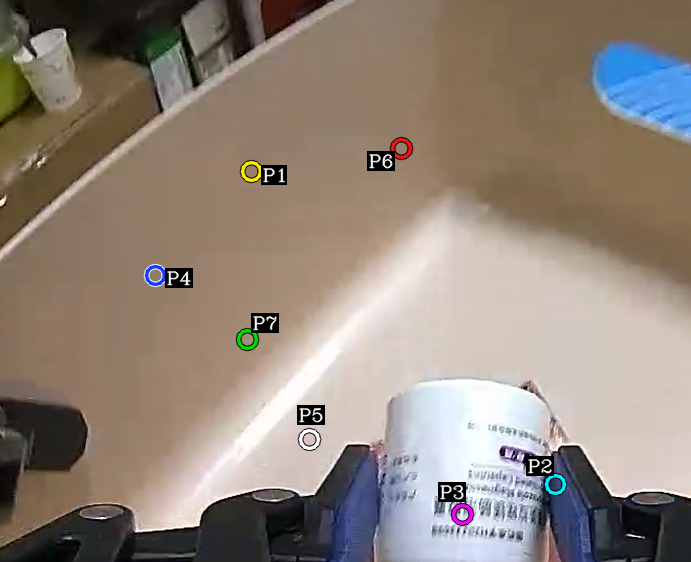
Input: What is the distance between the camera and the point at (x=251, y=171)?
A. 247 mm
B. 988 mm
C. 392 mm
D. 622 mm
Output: A
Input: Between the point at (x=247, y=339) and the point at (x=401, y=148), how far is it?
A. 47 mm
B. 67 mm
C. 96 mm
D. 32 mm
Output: C
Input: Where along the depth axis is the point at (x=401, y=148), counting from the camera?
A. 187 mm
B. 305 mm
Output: B
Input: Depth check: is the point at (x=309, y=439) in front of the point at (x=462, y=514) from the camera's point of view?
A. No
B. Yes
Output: A
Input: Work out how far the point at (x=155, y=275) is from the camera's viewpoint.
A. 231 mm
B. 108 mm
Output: A
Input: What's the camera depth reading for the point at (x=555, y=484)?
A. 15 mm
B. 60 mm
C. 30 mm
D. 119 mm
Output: D
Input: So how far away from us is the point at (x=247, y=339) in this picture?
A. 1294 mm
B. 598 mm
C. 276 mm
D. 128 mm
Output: C
